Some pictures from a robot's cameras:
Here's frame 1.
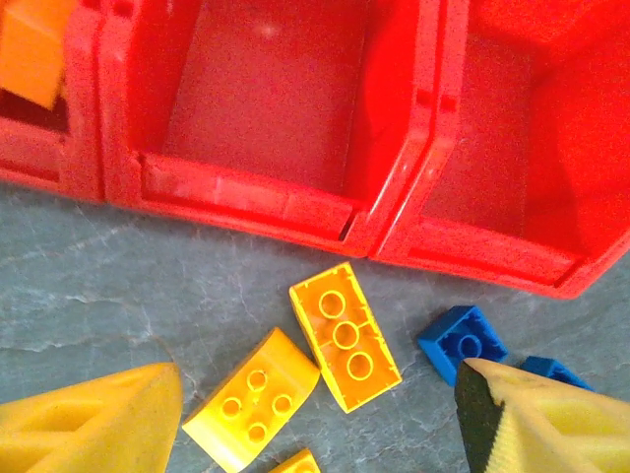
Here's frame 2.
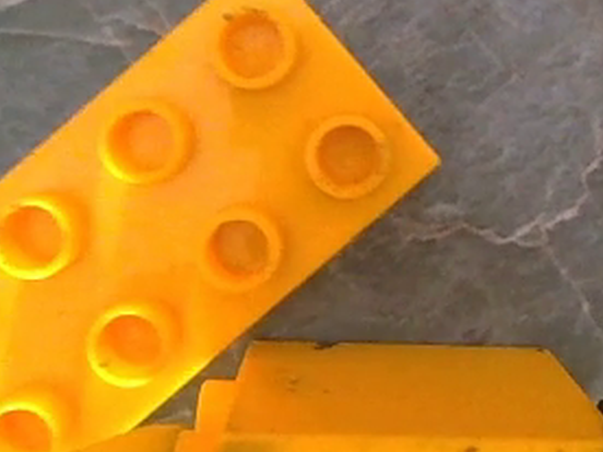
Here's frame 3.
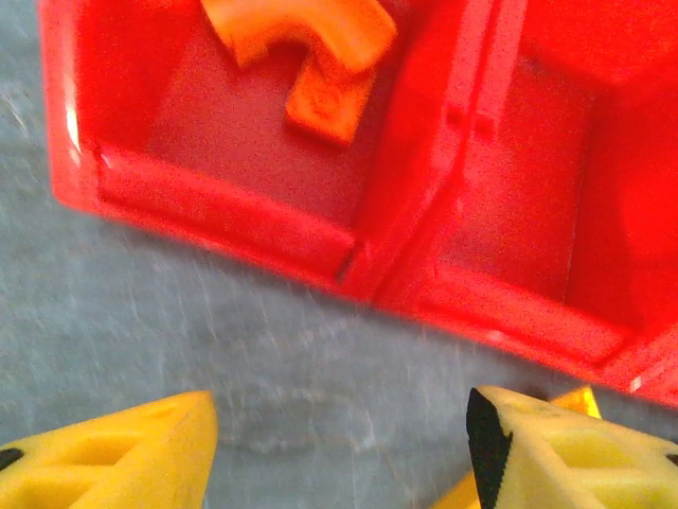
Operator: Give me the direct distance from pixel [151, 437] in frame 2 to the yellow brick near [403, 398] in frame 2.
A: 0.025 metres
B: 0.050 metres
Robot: A
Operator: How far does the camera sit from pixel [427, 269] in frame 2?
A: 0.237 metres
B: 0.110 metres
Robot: B
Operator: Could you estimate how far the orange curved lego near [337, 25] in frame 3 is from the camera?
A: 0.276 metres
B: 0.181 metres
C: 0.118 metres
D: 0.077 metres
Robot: B
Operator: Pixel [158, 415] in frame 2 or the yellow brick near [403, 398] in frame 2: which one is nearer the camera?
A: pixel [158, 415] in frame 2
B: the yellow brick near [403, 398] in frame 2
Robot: B
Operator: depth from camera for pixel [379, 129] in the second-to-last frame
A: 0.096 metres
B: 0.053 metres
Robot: A
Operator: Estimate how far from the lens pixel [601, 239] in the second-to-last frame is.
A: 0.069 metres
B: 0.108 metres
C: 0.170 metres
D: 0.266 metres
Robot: B
